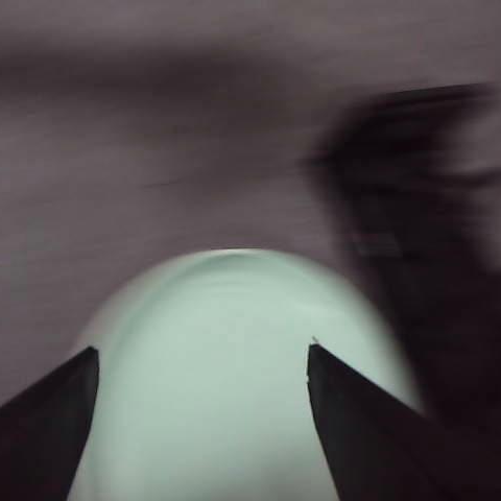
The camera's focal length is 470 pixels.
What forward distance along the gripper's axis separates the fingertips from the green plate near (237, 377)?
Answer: approx. 136 mm
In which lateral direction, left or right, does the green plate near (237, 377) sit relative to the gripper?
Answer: right
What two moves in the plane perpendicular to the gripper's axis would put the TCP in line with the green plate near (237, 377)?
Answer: right by 21 mm and down by 106 mm
